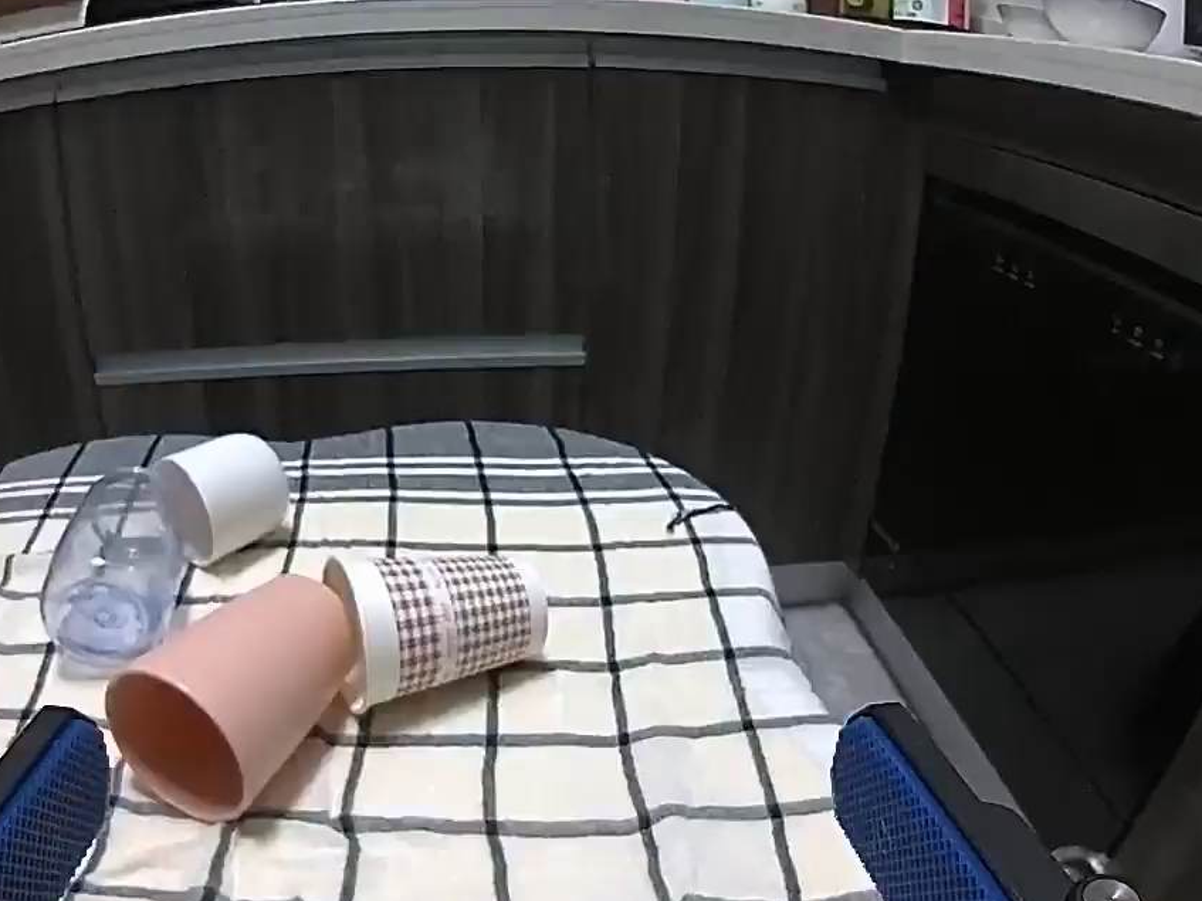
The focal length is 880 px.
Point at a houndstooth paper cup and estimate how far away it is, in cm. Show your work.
Position in the image: (442, 623)
Edges: (428, 552), (448, 684)
Size in the image = sqrt((448 - 428)^2 + (684 - 552)^2) = 134 px
Physical size ≈ 6.0 cm
Distance = focal length * physical size / size in the image = 880 * 6.0 / 134 = 39.4 cm
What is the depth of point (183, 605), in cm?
46.9
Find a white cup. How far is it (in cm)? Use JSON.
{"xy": [222, 493], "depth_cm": 48.0}
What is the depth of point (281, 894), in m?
0.296
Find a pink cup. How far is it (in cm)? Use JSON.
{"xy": [230, 707], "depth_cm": 30.9}
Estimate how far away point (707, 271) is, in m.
0.973
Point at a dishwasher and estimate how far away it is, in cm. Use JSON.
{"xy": [1094, 454], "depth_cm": 64.2}
